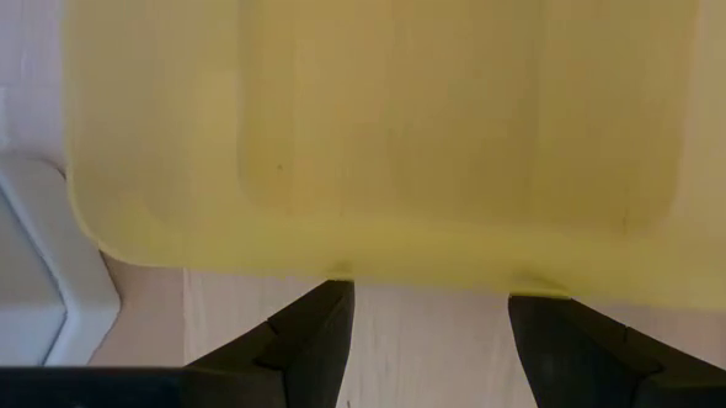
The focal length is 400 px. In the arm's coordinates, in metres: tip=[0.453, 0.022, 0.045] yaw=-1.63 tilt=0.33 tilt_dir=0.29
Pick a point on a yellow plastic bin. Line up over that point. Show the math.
Yellow plastic bin: pixel (507, 146)
Where the gripper would land: (438, 270)
Gap right in the picture ≈ 0.025 m
Gap up in the picture ≈ 0.048 m
Picture right, in the arm's axes = (cos(yaw), sin(yaw)) = (cos(-1.63), sin(-1.63)) = (-0.059, -0.998)
Picture up, in the arm's axes = (-sin(yaw), cos(yaw)) = (0.998, -0.059)
Move = gap right × picture right + gap up × picture up = 0.025 × (-0.059, -0.998) + 0.048 × (0.998, -0.059) = (0.046, -0.028) m
New position = tip + move = (0.453, 0.022) + (0.046, -0.028) = (0.499, -0.006) m
Length of the move = √(0.046² + (-0.028)²) = 0.054 m
Lined up before the move (within 0.02 m)? 0.054 ≥ 0.02, so no
